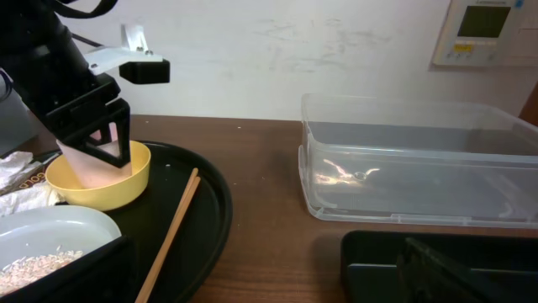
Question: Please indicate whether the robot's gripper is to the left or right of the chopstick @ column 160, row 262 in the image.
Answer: right

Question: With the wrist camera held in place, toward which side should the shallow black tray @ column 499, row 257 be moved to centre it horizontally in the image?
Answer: left

